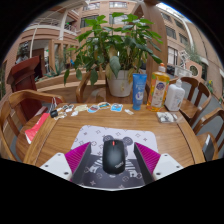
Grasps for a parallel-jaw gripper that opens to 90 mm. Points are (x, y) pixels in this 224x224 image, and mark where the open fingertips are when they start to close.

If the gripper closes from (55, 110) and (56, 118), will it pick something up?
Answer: Yes

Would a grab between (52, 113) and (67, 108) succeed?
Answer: No

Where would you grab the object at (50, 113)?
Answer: [[47, 118], [60, 111]]

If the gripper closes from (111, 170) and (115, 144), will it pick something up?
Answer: No

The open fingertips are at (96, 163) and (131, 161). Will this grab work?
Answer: Yes

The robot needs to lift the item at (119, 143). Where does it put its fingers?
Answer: [[98, 156], [128, 156]]

